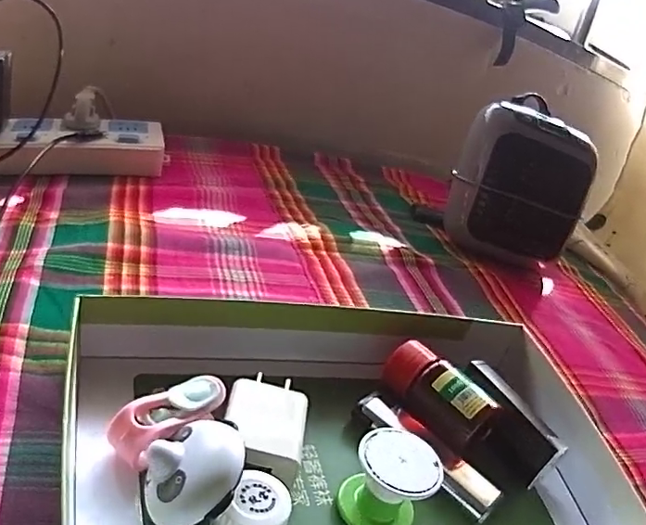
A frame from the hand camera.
(1) Estimate depth: the point at (339,163).
Solution: 58.6 centimeters or so.
(2) what is distance of the point at (580,492) to the camera
Solution: Approximately 25.1 centimeters.
(3) What's the as-the-crow-flies distance from the point at (339,163) to the point at (580,492)?
Solution: About 41.1 centimeters.
(4) Estimate the distance between the camera and the point at (291,427).
Solution: I'd say 21.6 centimeters.
(5) What is the distance between the camera and the point at (467,373)?
Solution: Depth: 27.7 centimeters.
